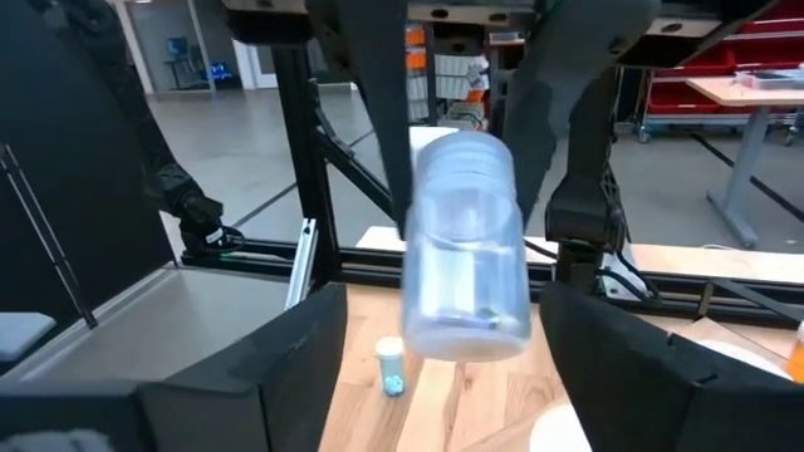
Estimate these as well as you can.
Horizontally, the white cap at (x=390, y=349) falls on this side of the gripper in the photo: left
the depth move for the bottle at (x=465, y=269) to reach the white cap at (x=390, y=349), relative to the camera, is farther
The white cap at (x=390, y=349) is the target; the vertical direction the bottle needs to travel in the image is down.
